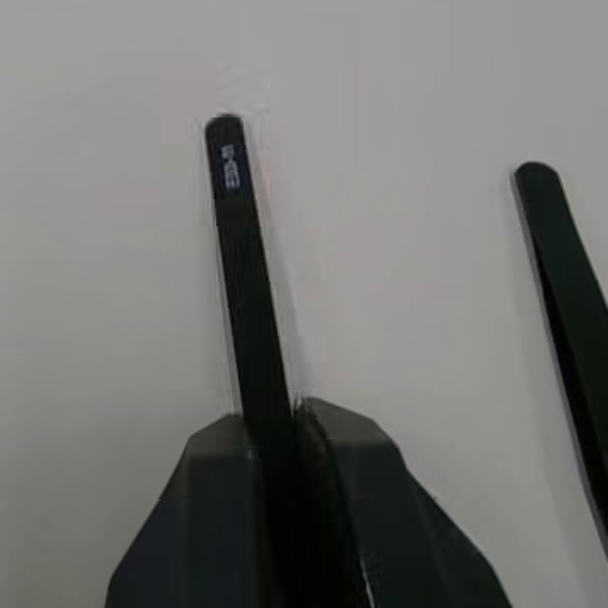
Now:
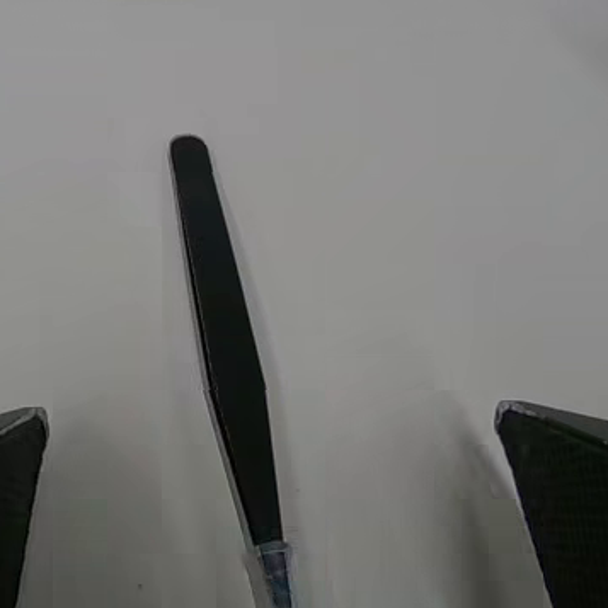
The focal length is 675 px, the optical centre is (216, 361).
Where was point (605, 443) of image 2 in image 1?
on the gripper
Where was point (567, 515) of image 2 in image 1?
on the gripper
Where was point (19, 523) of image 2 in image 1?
on the gripper
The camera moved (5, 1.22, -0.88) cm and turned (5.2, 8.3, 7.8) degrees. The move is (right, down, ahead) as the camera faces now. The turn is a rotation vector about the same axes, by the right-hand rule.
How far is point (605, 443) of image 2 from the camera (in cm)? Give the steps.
Match in image 1: it moves with the camera, so can't triangulate
Depth ≈ 7.4 cm
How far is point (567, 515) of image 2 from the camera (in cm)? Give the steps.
Match in image 1: it moves with the camera, so can't triangulate
Depth ≈ 8.1 cm
